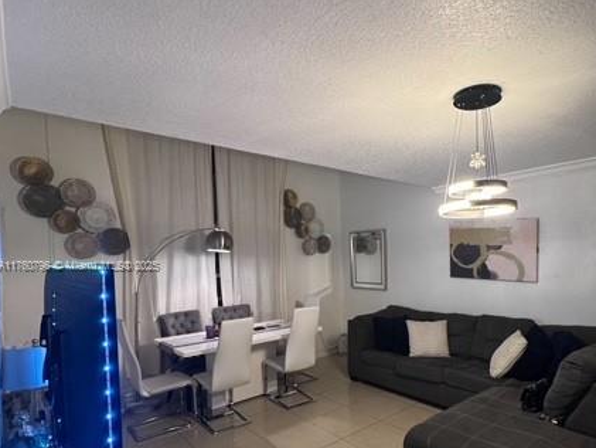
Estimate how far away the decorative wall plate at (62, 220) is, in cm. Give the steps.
Endpoints: (48, 222), (79, 222)
Actual span ≈ 28.9 cm
Span in the image = 79 − 48 = 31 px
Focal length ≈ 370 px
Distance from the camera = focal length × actual span ÷ span in the image = 370 × 28.9 ÷ 31 = 344.9 cm
